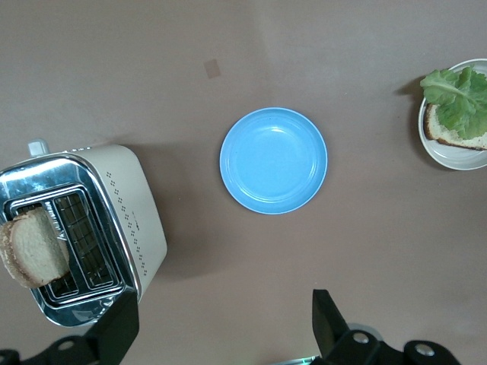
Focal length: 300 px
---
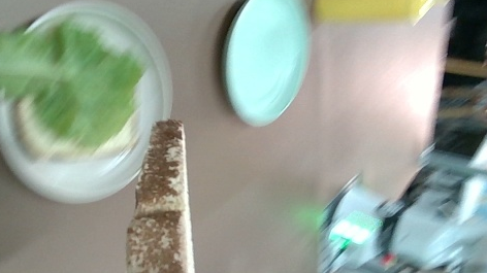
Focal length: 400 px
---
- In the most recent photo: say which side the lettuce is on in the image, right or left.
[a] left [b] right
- [a] left
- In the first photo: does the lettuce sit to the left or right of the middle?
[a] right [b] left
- [a] right
